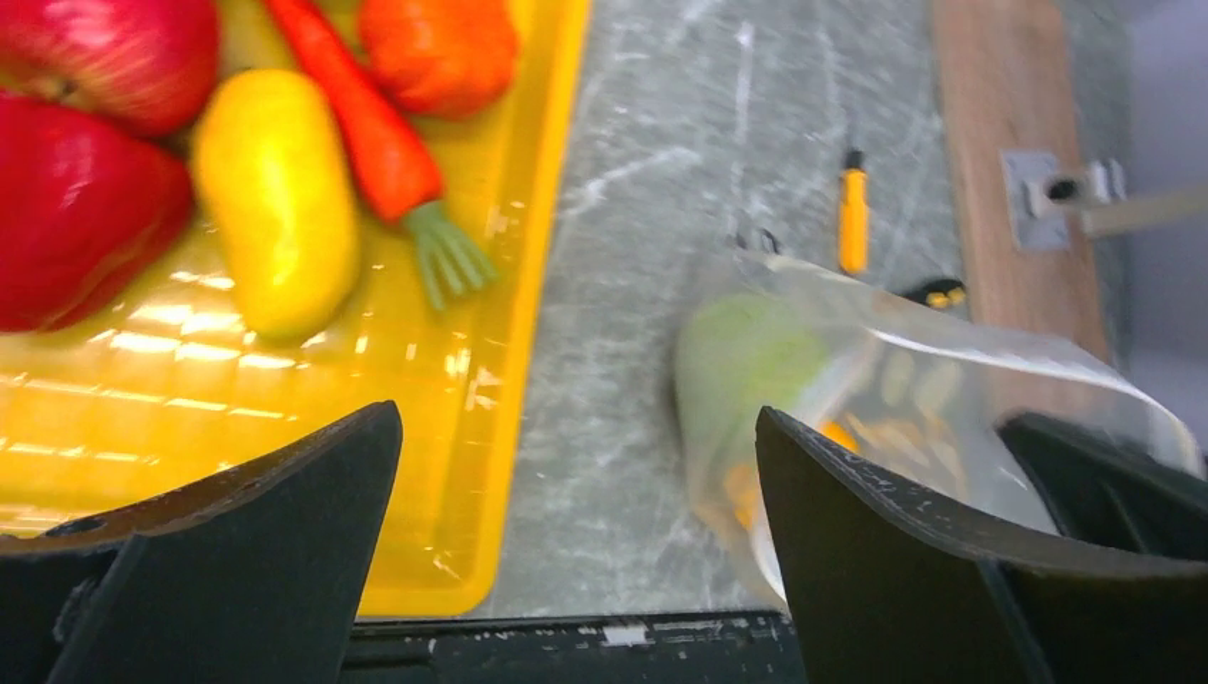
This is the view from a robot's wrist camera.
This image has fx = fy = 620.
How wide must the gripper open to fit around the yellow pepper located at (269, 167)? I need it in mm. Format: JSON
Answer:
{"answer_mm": 59}
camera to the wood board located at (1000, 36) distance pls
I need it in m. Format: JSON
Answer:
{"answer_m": 0.611}
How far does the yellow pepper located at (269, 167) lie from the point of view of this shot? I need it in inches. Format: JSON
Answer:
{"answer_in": 10.1}
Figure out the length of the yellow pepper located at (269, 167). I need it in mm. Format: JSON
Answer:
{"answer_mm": 116}
